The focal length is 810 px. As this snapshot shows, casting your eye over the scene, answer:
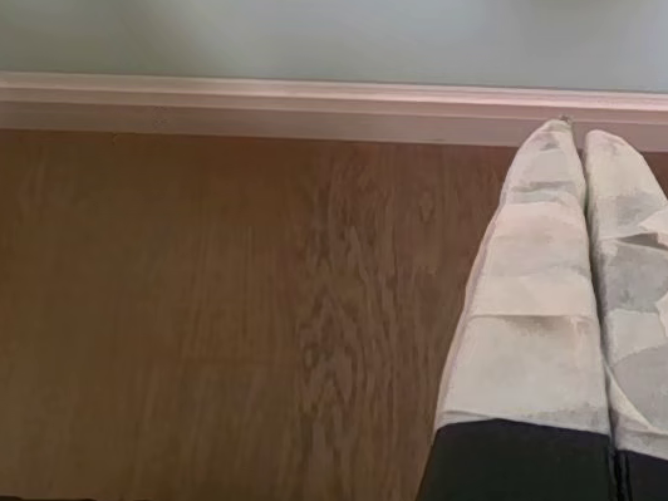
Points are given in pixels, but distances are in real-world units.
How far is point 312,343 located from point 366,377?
59 mm

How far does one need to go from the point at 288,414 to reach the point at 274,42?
0.326m

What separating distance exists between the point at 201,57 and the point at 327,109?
0.123 meters

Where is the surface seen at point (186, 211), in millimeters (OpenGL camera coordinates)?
(-138, 39, -833)

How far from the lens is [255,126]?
0.826 meters

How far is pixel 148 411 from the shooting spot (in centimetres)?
77.5

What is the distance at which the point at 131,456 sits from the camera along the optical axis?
765mm

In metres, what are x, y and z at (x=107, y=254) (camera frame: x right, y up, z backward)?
(-0.209, -0.002, -0.832)

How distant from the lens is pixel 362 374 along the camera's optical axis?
0.751 metres

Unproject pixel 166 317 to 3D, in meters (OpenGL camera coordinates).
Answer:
(-0.149, -0.060, -0.801)

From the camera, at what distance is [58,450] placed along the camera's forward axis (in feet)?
2.553

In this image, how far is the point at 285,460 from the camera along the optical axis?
29.09 inches

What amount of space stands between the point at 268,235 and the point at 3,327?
25.2 cm

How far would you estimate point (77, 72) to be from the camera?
798mm

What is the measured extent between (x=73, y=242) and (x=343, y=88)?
302 mm

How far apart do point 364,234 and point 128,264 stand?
0.736ft

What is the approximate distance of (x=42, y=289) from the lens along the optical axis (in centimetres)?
83.2

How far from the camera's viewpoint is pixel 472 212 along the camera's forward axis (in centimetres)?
78.4
